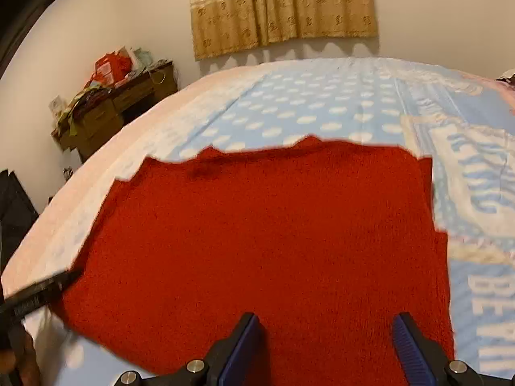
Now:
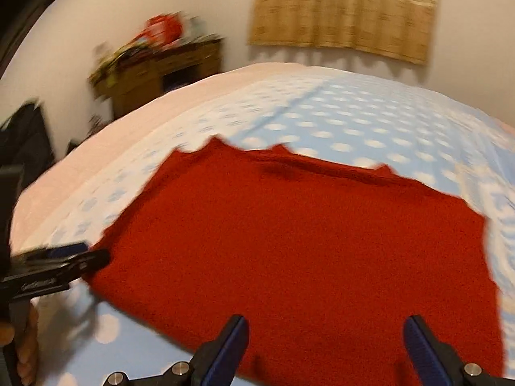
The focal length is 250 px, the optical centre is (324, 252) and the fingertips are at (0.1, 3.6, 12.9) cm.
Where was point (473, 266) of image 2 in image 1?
[414, 216]
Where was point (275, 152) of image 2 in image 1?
[202, 155]
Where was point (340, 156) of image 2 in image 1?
[270, 141]
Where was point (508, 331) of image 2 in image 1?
[478, 287]
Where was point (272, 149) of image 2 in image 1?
[201, 153]
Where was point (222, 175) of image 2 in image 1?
[158, 191]
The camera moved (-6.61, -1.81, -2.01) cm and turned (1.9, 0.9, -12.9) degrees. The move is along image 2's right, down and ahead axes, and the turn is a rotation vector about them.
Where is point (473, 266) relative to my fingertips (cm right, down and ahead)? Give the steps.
In image 1: (414, 216)
Lens distortion: too large to triangulate
Depth ≈ 19.5 cm
Right of the camera ≈ 13.3 cm
Down from the camera ≈ 1.2 cm
Offset = (right, down, depth) - fingertips = (13.3, 1.2, 19.5) - (0.1, 3.6, 12.9) = (13.2, -2.4, 6.6) cm
Between the fingers? no
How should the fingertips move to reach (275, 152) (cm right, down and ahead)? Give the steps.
In image 1: (202, 155)
Lens distortion: too large to triangulate
Depth ≈ 30.0 cm
Right of the camera ≈ -6.4 cm
Down from the camera ≈ -13.0 cm
Offset = (right, down, depth) - fingertips = (-6.4, -13.0, 30.0) - (0.1, 3.6, 12.9) = (-6.5, -16.6, 17.1) cm
Between the fingers? no
